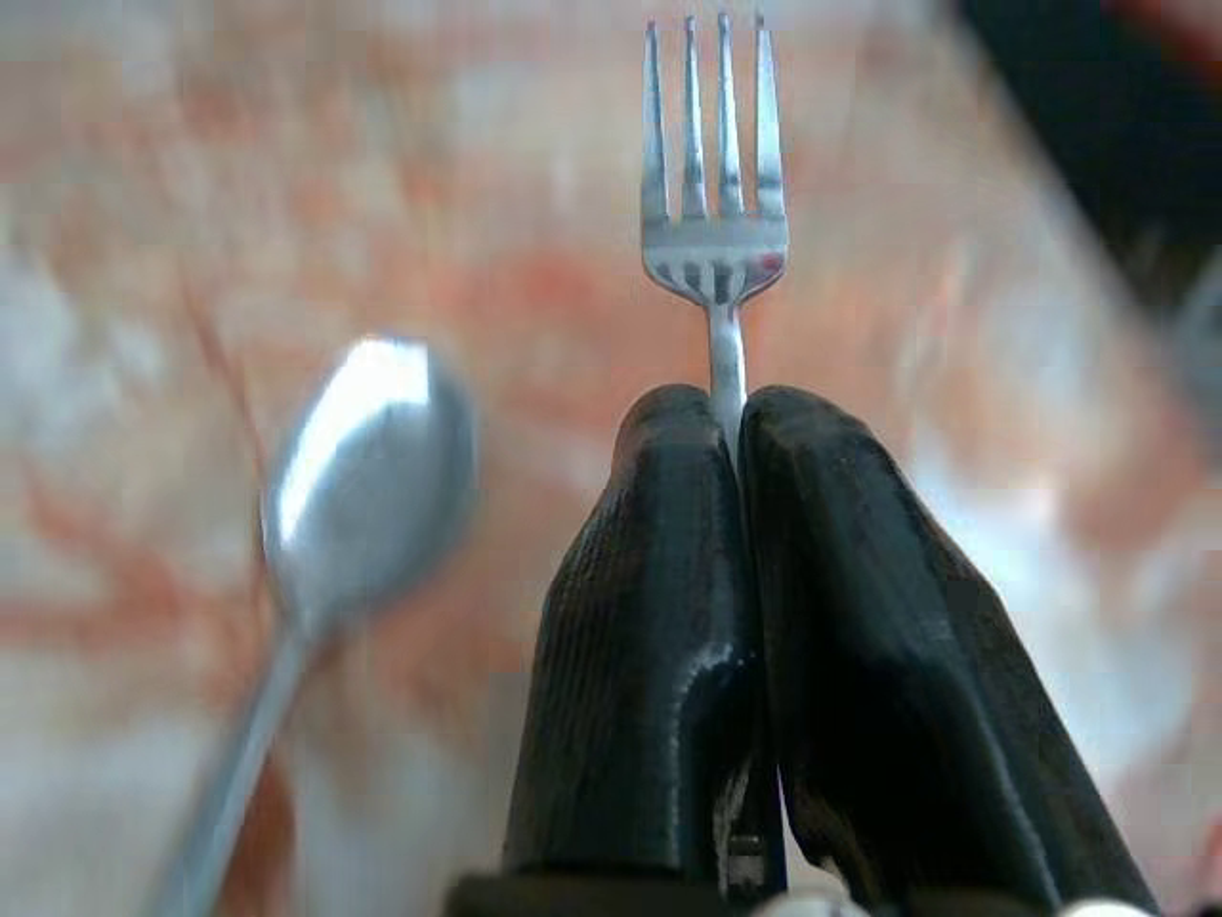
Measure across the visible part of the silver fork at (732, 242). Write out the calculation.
Physical size ≈ 2.3 cm
Opposite edges: (642, 242), (787, 242)
Apparent size = 787 − 642 = 145 px
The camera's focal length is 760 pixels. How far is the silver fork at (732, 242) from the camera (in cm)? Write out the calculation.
Depth = focal length × physical size / apparent size = 760 × 2.3 / 145 = 12.1 cm
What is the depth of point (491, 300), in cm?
20.8
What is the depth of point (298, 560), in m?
0.14
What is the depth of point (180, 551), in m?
0.15
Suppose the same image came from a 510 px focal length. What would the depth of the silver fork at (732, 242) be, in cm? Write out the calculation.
Depth = focal length × physical size / apparent size = 510 × 2.3 / 145 = 8.1 cm
